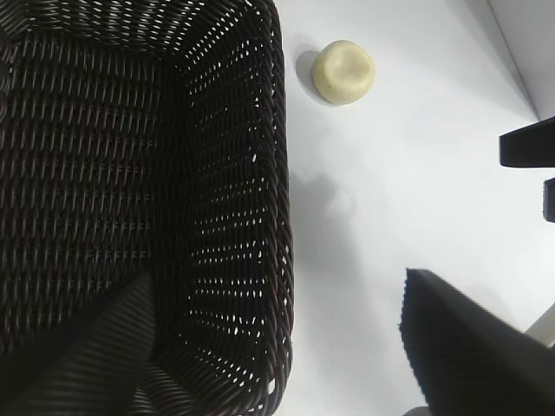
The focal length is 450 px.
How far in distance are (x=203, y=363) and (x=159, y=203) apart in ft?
0.454

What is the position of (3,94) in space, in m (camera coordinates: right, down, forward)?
(-0.214, -0.079, 0.347)

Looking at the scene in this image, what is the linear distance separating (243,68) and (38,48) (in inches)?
6.59

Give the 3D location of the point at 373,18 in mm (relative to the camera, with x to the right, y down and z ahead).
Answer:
(133, -263, 663)

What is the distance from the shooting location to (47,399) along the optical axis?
66 mm

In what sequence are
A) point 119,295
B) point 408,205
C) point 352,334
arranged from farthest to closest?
point 408,205 → point 352,334 → point 119,295

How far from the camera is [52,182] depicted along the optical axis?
34.2cm

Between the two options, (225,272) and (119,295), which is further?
(225,272)

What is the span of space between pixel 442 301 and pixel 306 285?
38.7 cm

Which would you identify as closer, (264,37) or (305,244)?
(264,37)

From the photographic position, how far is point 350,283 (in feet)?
1.671

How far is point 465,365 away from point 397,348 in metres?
0.460

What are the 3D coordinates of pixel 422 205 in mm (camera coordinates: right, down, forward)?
(190, 12, 608)

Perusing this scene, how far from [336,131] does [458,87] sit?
28.4 cm

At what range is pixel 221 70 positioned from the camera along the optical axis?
40.6cm

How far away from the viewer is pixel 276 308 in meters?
0.289

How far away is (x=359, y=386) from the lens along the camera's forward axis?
47.5 centimetres

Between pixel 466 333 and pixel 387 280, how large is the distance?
465 millimetres

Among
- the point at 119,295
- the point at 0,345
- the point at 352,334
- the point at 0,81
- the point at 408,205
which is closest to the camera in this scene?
the point at 119,295

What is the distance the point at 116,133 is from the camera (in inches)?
14.81

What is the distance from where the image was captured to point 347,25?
62.9 cm

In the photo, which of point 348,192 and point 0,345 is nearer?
point 0,345

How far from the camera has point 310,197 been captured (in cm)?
51.8
